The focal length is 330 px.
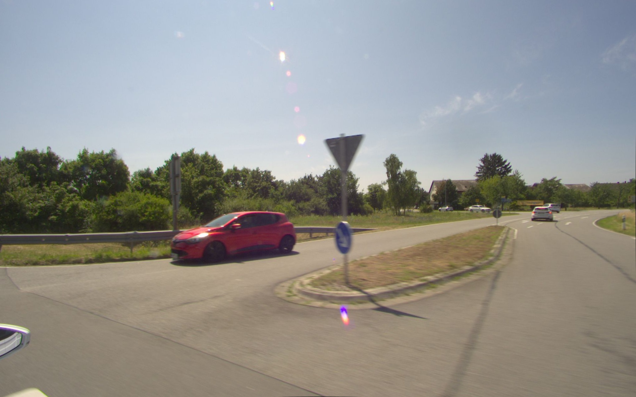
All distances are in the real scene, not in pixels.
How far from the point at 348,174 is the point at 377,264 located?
168ft

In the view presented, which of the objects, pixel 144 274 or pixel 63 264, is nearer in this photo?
pixel 144 274

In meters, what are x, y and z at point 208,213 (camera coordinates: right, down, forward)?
(-12.71, 1.03, 37.76)

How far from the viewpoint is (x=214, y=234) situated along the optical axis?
921 cm

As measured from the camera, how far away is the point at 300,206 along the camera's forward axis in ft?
179

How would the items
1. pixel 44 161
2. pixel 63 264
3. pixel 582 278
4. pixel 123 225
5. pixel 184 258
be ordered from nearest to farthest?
pixel 582 278
pixel 184 258
pixel 63 264
pixel 123 225
pixel 44 161

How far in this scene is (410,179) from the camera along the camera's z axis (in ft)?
180

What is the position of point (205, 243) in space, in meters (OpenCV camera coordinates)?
(-3.13, 1.04, 9.01)

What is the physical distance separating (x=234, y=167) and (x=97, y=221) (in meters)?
39.3

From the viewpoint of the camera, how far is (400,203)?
52.2m

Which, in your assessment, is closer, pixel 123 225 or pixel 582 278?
pixel 582 278

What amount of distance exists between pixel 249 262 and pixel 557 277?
7607mm

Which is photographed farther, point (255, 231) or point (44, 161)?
point (44, 161)

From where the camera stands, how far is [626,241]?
1577cm

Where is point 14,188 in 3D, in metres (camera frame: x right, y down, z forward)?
(-28.02, -1.48, 30.01)

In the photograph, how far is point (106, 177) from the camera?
1462 inches

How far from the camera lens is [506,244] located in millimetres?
13421

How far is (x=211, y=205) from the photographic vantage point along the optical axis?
37.2 metres

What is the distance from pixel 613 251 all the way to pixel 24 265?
19428 mm

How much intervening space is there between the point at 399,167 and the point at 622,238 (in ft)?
120

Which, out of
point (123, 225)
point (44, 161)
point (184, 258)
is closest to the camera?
point (184, 258)

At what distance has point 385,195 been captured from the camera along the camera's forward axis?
5439 cm

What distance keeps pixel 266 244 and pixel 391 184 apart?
46.5 m
